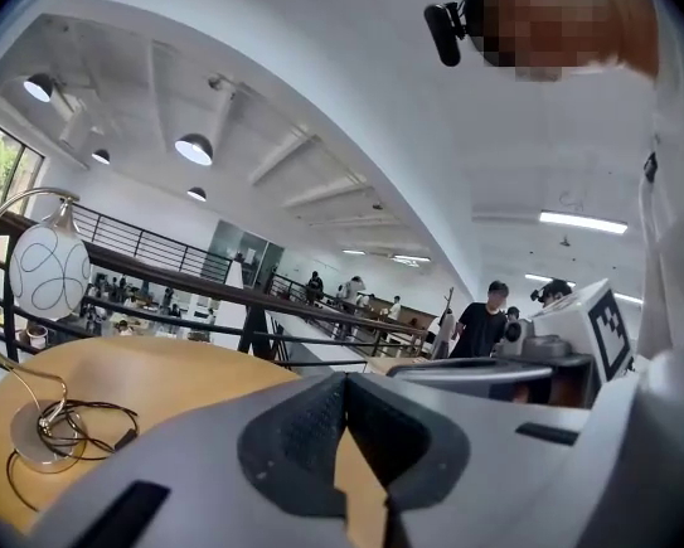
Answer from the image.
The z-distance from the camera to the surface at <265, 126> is 10 feet.
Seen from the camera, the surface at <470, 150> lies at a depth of 7 feet.
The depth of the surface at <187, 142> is 5 feet.
